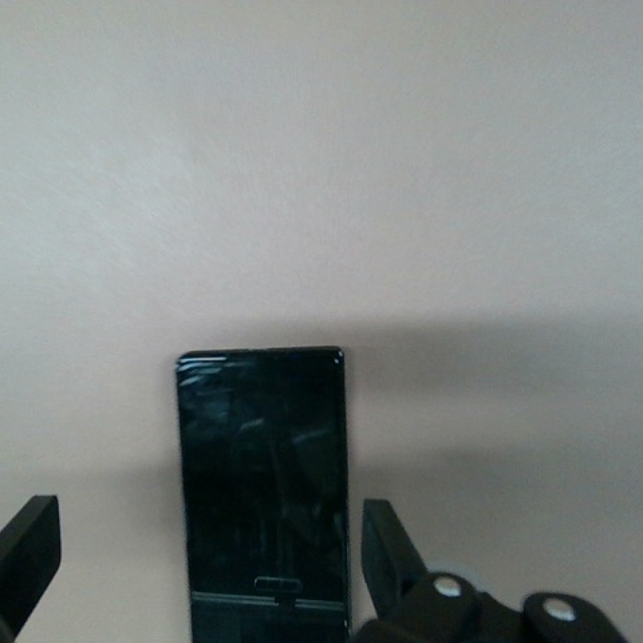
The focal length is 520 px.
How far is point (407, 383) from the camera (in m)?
0.222
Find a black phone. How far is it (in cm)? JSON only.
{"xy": [260, 411], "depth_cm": 21.3}
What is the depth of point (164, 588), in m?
0.240
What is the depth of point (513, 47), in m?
0.205
